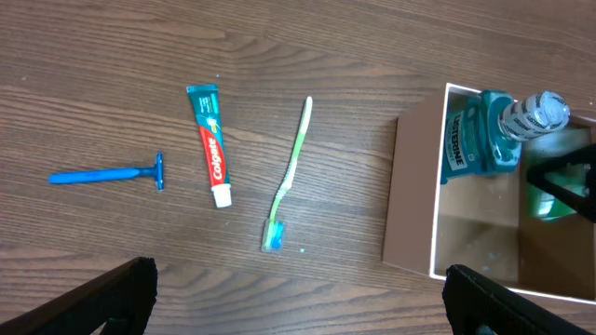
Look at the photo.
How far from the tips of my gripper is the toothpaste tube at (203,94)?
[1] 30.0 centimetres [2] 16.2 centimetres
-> [1]
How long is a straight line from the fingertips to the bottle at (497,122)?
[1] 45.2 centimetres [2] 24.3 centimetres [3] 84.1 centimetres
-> [2]
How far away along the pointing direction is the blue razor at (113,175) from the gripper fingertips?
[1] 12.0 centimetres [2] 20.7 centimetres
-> [2]
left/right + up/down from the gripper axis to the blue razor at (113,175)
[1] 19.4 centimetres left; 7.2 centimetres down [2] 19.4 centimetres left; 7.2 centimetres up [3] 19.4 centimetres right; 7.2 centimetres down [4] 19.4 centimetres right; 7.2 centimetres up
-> [1]
